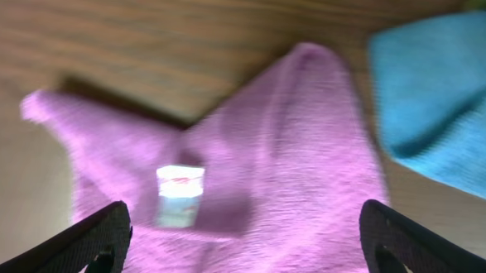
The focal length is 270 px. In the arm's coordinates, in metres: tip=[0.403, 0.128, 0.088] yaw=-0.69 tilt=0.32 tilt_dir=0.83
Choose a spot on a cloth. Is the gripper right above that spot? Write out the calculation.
Cloth: pixel (279, 145)
Spot straight below the gripper: (239, 158)
Offset right in the image ≈ 0.027 m
Offset up in the image ≈ 0.009 m
Image right, in the arm's axes = (cos(yaw), sin(yaw)) = (cos(-0.69), sin(-0.69)) = (0.771, -0.637)
Image up, in the arm's axes = (-sin(yaw), cos(yaw)) = (0.637, 0.771)
Move = offset right × image right + offset up × image up = 0.027 × (0.771, -0.637) + 0.009 × (0.637, 0.771) = (0.027, -0.010) m
Target = tip + move = (0.403, 0.128) + (0.027, -0.010) = (0.430, 0.118) m
Distance to move = √(0.027² + (-0.010)²) = 0.029 m
Lined up (within 0.02 m)? 0.029 ≥ 0.02, so no
